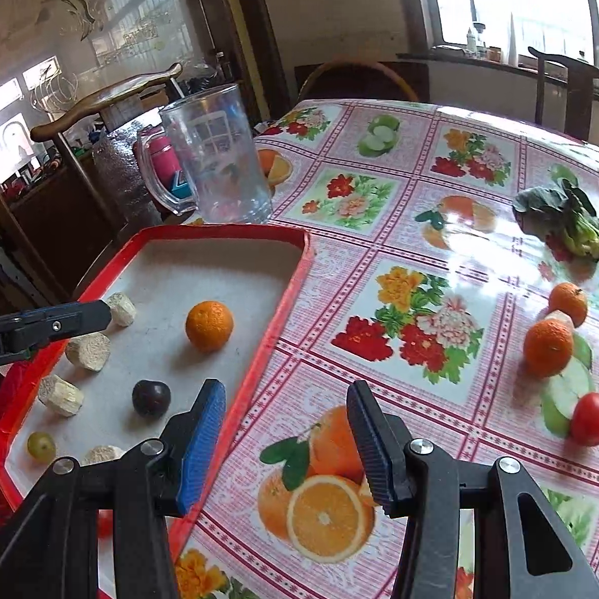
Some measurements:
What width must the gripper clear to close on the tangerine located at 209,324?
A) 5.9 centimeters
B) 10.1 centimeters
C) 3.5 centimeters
C
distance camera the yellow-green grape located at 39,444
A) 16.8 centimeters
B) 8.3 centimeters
A
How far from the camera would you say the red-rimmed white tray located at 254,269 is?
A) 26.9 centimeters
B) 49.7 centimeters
A
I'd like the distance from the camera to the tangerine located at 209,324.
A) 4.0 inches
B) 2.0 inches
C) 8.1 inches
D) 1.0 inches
C
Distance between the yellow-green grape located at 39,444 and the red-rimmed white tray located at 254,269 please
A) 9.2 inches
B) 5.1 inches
A
